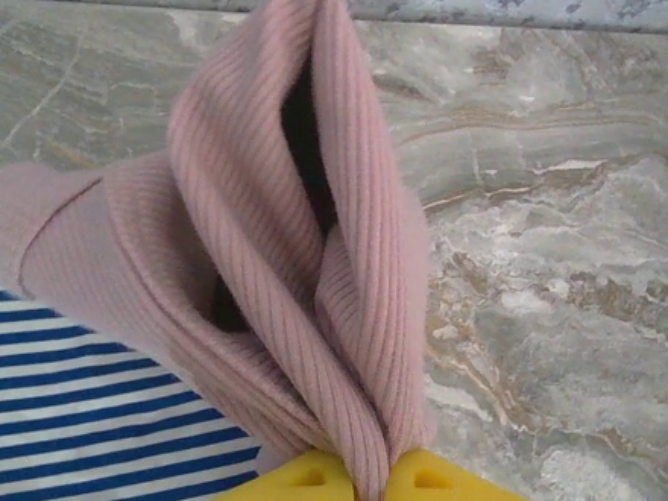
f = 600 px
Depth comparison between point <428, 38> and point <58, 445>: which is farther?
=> point <428, 38>
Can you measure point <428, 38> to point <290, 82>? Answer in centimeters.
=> 33.3
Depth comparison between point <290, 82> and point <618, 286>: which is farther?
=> point <618, 286>
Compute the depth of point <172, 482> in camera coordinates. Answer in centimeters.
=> 25.7
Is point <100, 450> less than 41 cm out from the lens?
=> Yes
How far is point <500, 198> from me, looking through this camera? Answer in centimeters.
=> 38.7
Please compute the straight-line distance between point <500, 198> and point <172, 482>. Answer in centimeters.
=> 25.9
